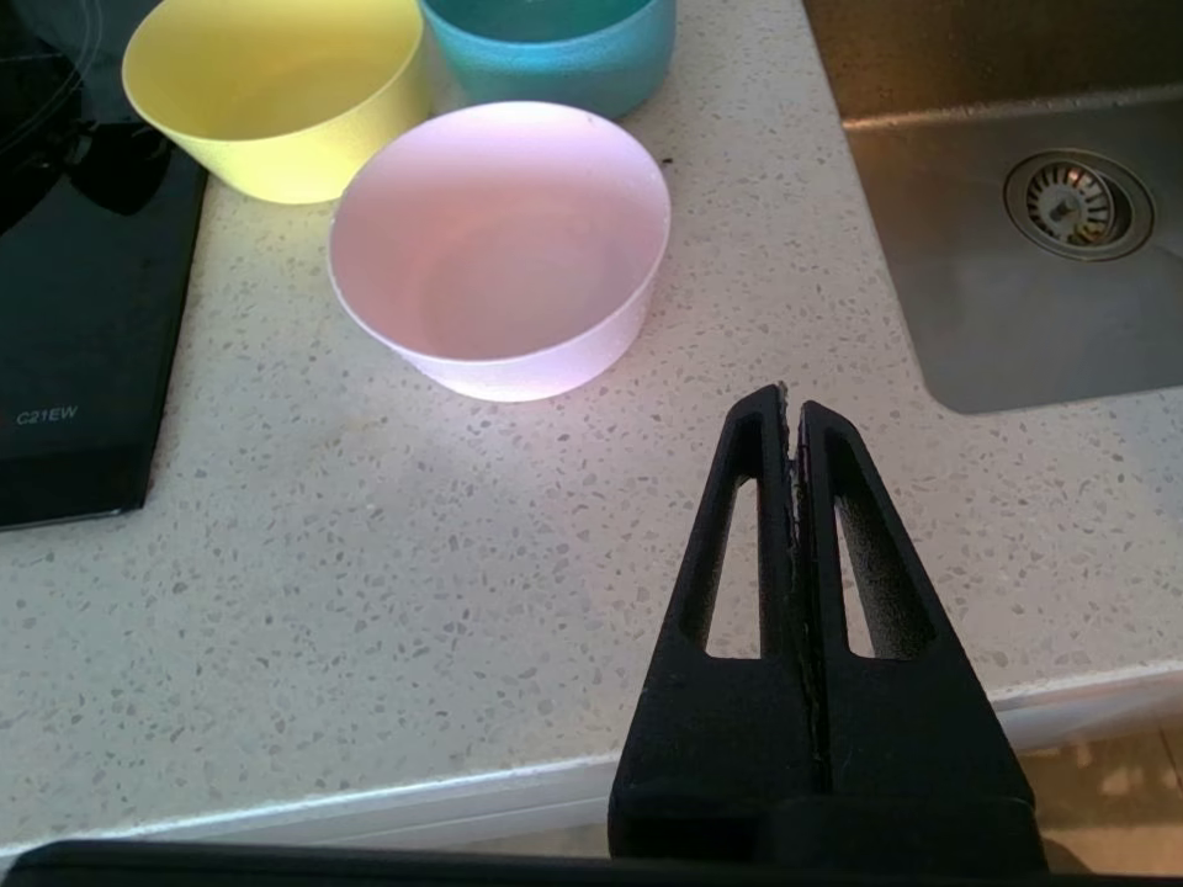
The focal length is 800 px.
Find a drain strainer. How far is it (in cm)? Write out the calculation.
Location: (1077, 201)
Endpoints: (1007, 205), (1150, 205)
Span in pixels = 1150 - 1007 = 143 px
Actual span ~ 11.7 cm
Depth = focal length * actual span / span in pixels = 800 * 11.7 / 143 = 65.5 cm
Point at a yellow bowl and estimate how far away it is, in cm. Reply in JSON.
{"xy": [277, 84], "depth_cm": 36.4}
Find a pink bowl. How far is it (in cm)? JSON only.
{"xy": [502, 217], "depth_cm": 32.1}
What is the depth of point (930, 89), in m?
0.669
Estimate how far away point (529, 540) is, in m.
0.277
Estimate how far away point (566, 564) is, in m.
0.273
